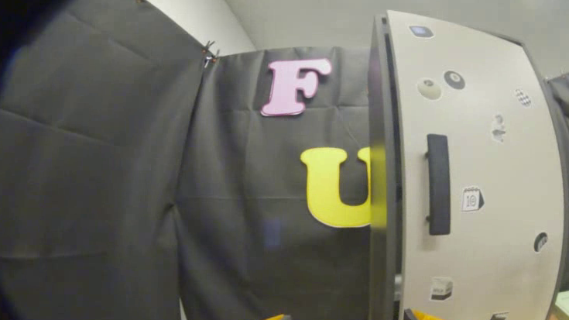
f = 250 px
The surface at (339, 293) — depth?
76.5 centimeters
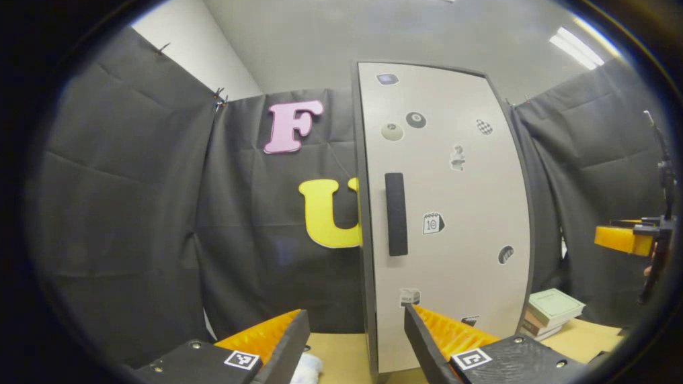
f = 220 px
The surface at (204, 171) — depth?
95.0 centimeters
